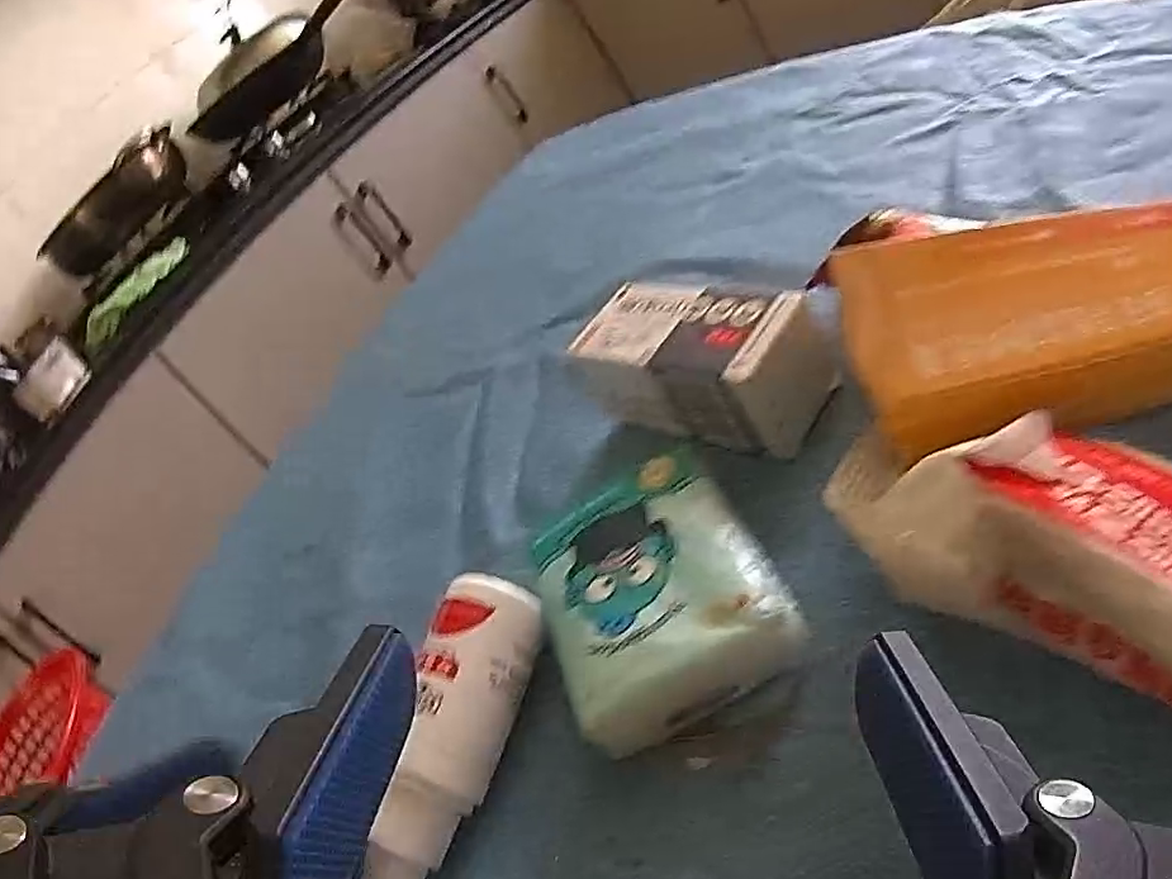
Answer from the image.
> If the robot was trying to centre the red-and-white bag @ (1129, 574), did its aim overshoot to the left?
yes
> To reach the red-and-white bag @ (1129, 574) from the image centre, should the gripper move away from or towards the image's right edge?
towards
> Looking at a transparency of this image from the side where it reads correctly, is the orange box @ (1040, 321) to the left or right?
right
